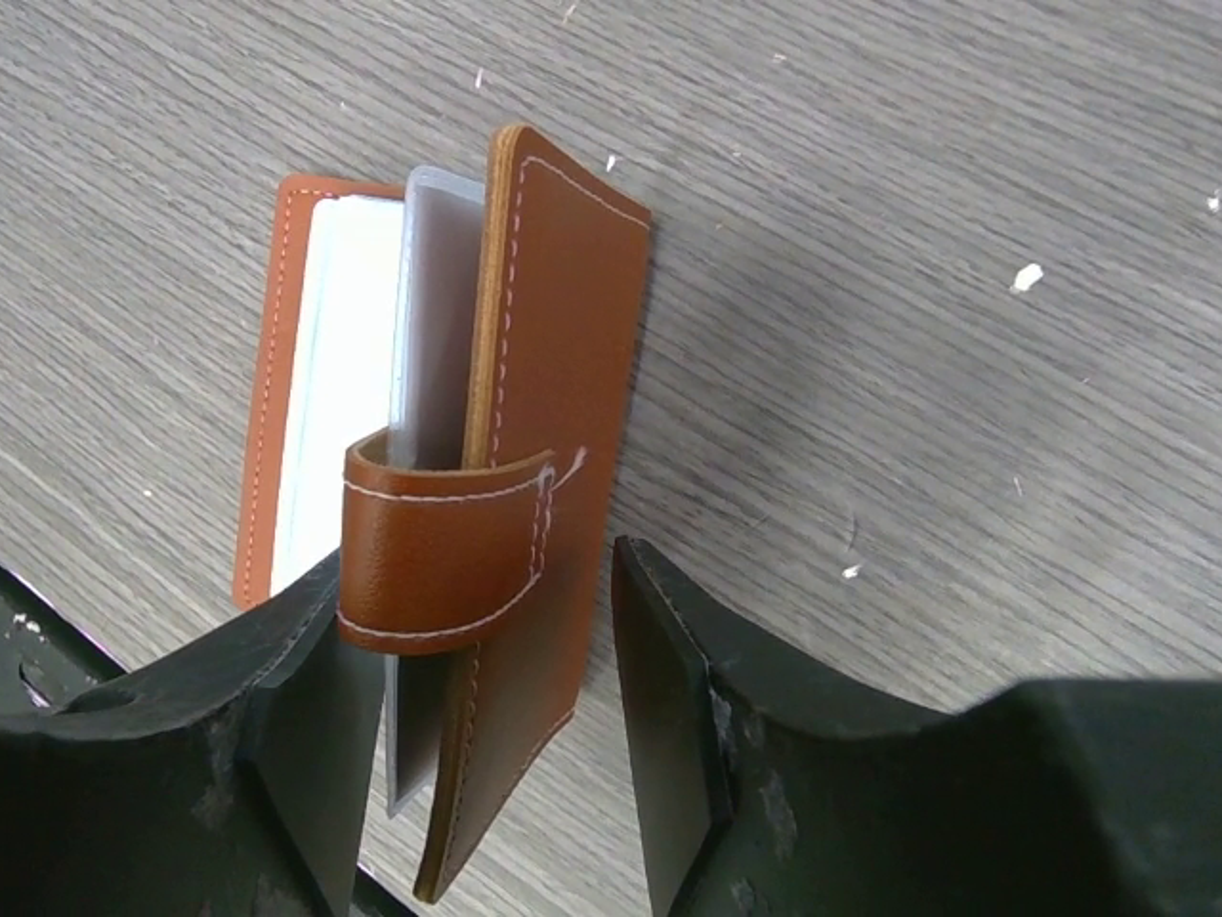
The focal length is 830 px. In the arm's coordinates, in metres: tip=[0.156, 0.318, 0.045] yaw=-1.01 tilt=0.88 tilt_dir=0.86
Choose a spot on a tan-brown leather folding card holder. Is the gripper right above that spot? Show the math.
Tan-brown leather folding card holder: at (455, 285)
Going straight down, the gripper lands at: (548, 532)
Gap right in the image ≈ 0.007 m (measured parallel to the ground, though from here the point appears left of the landing spot)
Gap up in the image ≈ 0.043 m
Image right, in the arm's axes = (cos(yaw), sin(yaw)) = (cos(-1.01), sin(-1.01)) = (0.532, -0.847)
Image up, in the arm's axes = (-sin(yaw), cos(yaw)) = (0.847, 0.532)
Move = gap right × image right + gap up × image up = 0.007 × (0.532, -0.847) + 0.043 × (0.847, 0.532) = (0.040, 0.017) m
New position = tip + move = (0.156, 0.318) + (0.040, 0.017) = (0.196, 0.335) m
Distance to move = √(0.040² + 0.017²) = 0.043 m
Lined up (within 0.02 m)? 0.043 ≥ 0.02, so no
